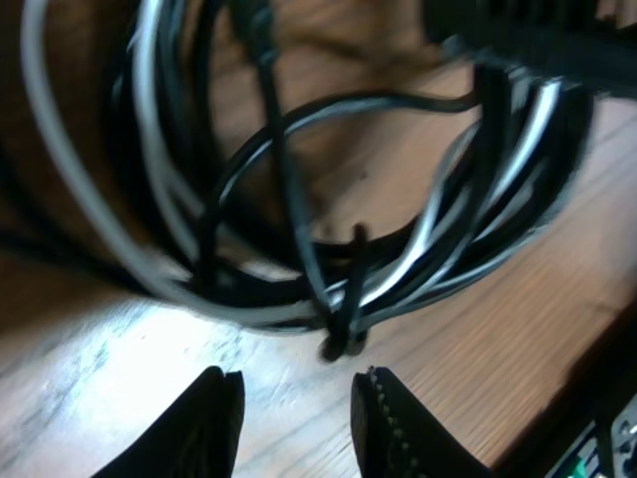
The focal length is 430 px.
1. Would you say the spot at (341, 380) or the spot at (96, 137) is farther from the camera?
the spot at (341, 380)
2. Need depth of the spot at (629, 375) from the camera.
26.9 cm
3. What distance is the spot at (278, 218) from the camera at?
13.1 cm
4. What's the distance to the spot at (438, 218) from the camera position?
11.0 cm
5. What is the distance between the camera and the spot at (489, 116)?
10.3 cm
